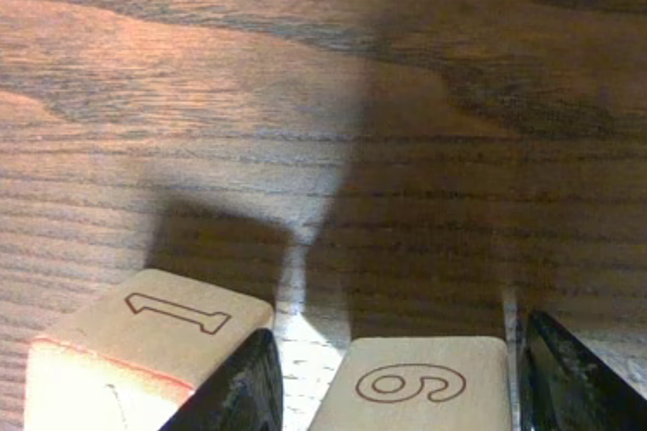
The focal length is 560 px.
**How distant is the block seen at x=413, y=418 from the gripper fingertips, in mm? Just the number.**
15

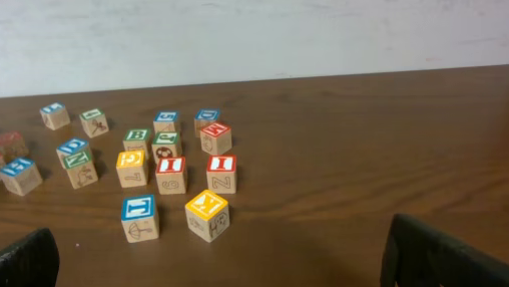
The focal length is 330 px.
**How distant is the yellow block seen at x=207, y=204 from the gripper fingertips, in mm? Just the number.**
212

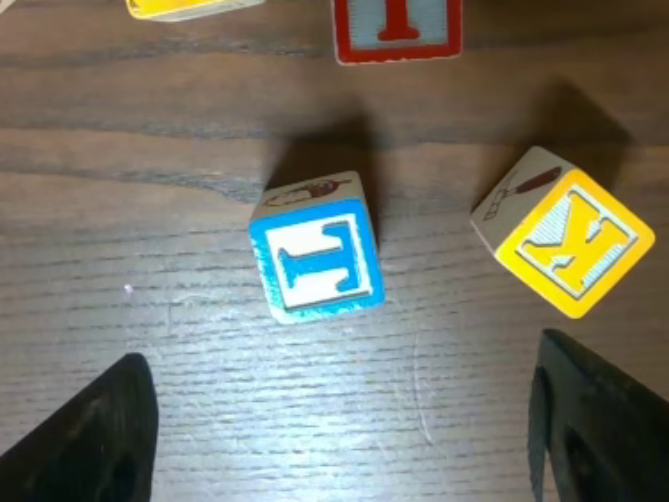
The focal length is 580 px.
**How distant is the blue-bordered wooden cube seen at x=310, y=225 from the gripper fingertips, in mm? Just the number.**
57

